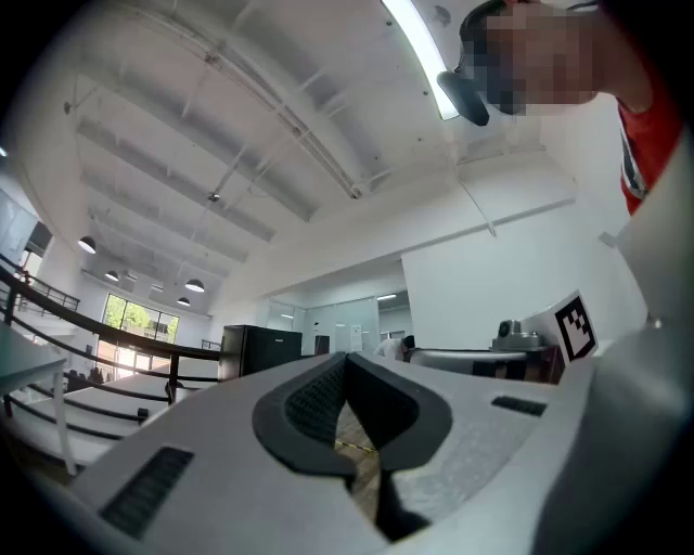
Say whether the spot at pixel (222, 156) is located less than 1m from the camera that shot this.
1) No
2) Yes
1) No

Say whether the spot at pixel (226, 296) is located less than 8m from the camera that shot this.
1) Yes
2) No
1) Yes

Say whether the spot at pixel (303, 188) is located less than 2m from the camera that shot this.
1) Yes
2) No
2) No

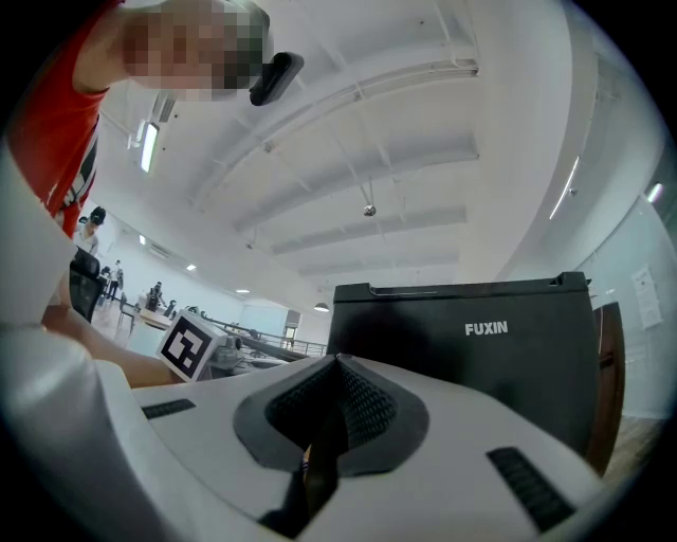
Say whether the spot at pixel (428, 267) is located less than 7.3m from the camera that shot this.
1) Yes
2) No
1) Yes

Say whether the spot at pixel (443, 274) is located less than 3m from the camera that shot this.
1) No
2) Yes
1) No

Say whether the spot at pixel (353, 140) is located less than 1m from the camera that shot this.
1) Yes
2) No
2) No

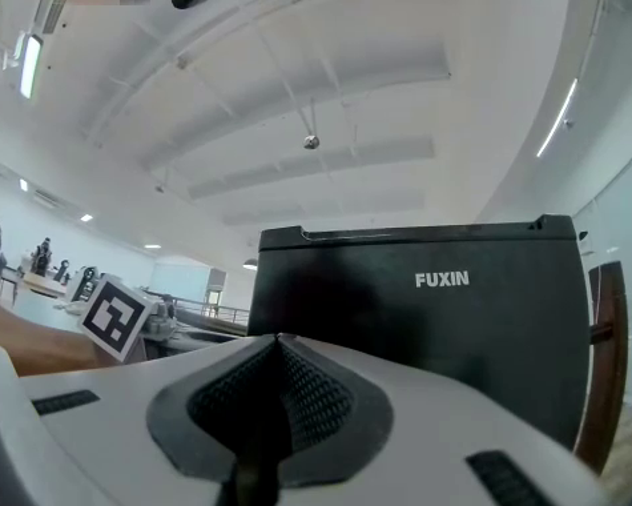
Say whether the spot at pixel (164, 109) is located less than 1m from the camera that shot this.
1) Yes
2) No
2) No

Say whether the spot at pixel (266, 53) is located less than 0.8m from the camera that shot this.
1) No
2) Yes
1) No

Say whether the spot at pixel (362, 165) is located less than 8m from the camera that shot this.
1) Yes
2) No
1) Yes

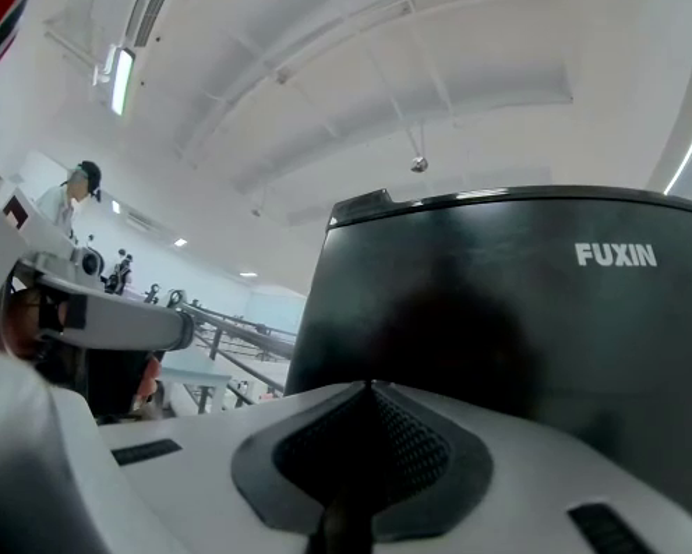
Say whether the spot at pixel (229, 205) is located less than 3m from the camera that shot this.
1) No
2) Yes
1) No

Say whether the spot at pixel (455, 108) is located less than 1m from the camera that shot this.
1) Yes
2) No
2) No

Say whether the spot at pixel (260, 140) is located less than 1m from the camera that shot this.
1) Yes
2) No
2) No

